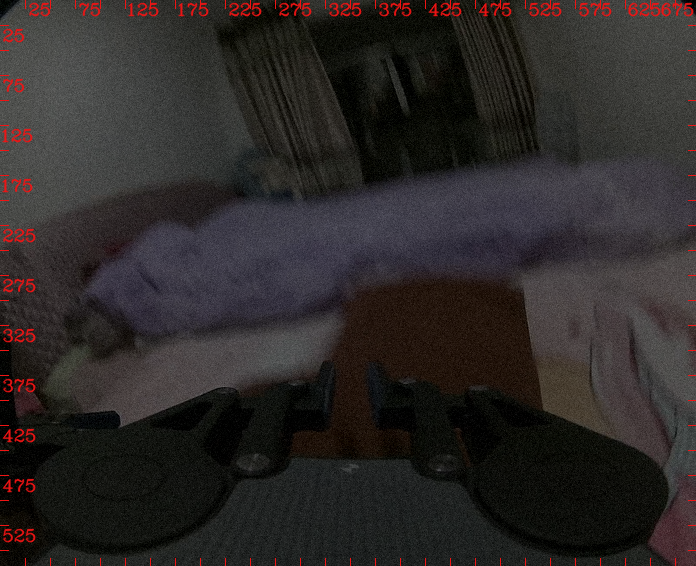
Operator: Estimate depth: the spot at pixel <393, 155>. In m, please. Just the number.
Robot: 3.04
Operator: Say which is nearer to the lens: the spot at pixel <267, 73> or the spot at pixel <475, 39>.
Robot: spot at pixel <475, 39>
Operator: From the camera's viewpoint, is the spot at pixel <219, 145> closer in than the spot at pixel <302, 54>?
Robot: no
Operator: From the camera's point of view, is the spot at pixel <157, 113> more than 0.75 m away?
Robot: yes
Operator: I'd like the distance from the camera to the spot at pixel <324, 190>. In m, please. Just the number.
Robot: 2.31
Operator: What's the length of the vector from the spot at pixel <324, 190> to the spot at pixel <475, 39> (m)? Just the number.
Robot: 1.72
